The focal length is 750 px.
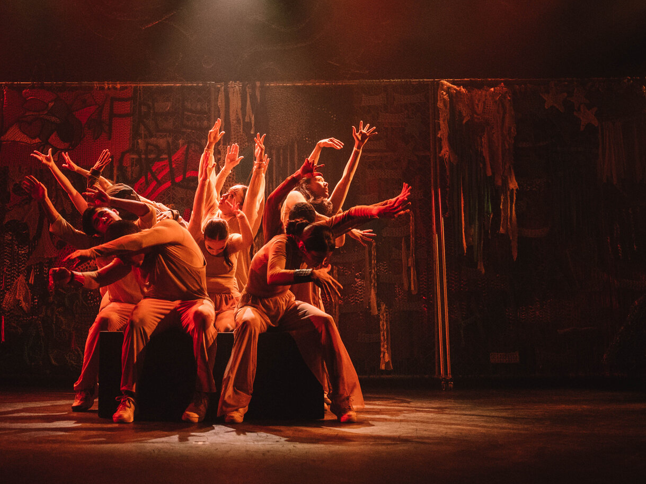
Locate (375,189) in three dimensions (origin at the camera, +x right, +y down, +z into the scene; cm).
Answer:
(44, -46, 660)

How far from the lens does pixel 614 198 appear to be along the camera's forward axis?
679cm

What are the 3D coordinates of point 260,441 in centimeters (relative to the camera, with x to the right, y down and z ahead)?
(-30, 94, 360)

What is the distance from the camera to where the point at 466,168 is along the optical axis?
6704mm

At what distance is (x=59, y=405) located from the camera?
5073 millimetres

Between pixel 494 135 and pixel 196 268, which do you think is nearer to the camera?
pixel 196 268

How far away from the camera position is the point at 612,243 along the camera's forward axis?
6749mm

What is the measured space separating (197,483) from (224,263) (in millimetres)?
2786

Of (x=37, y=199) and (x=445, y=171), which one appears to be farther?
(x=445, y=171)

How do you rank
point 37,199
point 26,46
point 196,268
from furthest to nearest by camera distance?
point 26,46
point 37,199
point 196,268

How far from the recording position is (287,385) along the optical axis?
4514mm

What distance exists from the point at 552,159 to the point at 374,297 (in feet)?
6.49

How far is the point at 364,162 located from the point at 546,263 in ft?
5.79

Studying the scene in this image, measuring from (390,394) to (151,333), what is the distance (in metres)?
2.40

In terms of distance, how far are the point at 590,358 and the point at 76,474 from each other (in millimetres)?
5001

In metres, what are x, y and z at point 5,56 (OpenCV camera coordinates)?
(-2.99, -1.74, 6.65)

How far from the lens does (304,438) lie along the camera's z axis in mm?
3747

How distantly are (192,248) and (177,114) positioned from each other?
208 cm

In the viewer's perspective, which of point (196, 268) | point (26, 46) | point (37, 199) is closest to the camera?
point (196, 268)

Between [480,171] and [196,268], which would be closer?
[196,268]

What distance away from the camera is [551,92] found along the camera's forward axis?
6.77m

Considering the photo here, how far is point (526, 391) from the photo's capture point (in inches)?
252

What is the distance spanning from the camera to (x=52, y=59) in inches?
262
